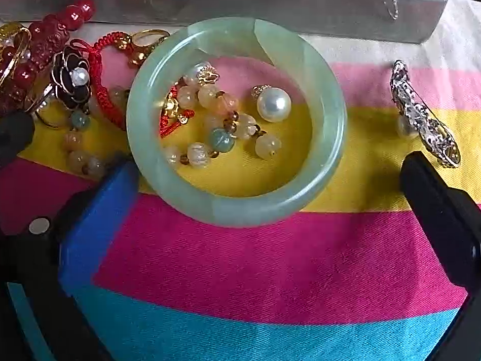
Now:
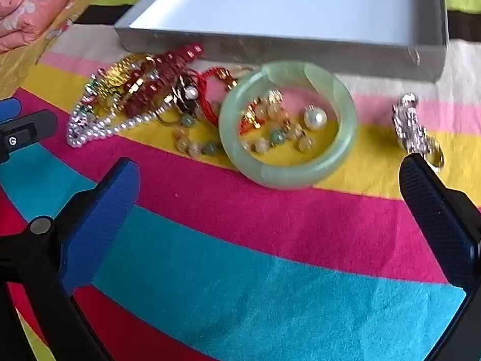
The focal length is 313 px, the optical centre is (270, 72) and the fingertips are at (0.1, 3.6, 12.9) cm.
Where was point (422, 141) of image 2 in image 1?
[430, 125]
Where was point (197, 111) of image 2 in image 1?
[91, 104]
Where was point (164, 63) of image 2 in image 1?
[42, 33]
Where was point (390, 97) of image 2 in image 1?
[369, 64]
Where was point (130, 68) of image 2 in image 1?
[2, 46]
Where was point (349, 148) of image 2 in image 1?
[341, 150]
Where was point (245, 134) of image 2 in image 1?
[167, 137]
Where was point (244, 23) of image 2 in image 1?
out of view
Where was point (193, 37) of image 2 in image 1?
out of view
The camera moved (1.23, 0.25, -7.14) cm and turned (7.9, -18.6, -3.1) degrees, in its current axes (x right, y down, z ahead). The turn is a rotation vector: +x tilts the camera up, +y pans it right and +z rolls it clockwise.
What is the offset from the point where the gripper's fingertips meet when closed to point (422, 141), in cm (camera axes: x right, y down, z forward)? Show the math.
In image 1: (430, 125)
Lens distortion: large, but it has little effect on this depth
Without the rotation = (430, 125) rotated by (-7.9, 18.6, 3.1) degrees = (596, 208)
Parallax in x = 596 − 422 = 174 px
Pixels from centre = 596 − 270 = 326 px
Depth = (focal length × move right − pixels from centre × move ahead) ÷ parallax = (313 × 1.23 − 326 × (-7.14)) ÷ 174 = (384.99 − (-2327.64)) ÷ 174 = 2712.63 ÷ 174 = 15.6 cm
Right of the camera ≈ 8.4 cm
Down from the camera ≈ 3.8 cm
From the fingertips = (right, down, depth) − fingertips = (8.4, 3.8, 15.6) − (0.1, 3.6, 12.9) = (8.3, 0.2, 2.7) cm
If I closed now, would that point be between the fingertips? no
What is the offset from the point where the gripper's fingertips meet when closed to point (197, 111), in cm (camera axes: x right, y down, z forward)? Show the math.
In image 1: (91, 104)
Lens distortion: large, but it has little effect on this depth
Without the rotation = (91, 104) rotated by (-7.9, 18.6, 3.1) degrees = (204, 136)
Parallax in y = 136 − 111 = 25 px
Pixels from centre = 136 − 72 = 64 px
Depth = (focal length × move down − pixels from centre × move ahead) ÷ parallax = (313 × 0.25 − 64 × (-7.14)) ÷ 25 = (78.25 − (-456.96)) ÷ 25 = 535.21 ÷ 25 = 21.4 cm
Right of the camera = (x − centre x) × depth ÷ focal length = (197 − 270) × 21.4 ÷ 313 = -5.0 cm
Down from the camera = (y − centre y) × depth ÷ focal length = (111 − 72) × 21.4 ÷ 313 = 2.7 cm
From the fingertips = (right, down, depth) − fingertips = (-5.0, 2.7, 21.4) − (0.1, 3.6, 12.9) = (-5.1, -0.9, 8.5) cm
If I closed now, would that point be between the fingertips? no
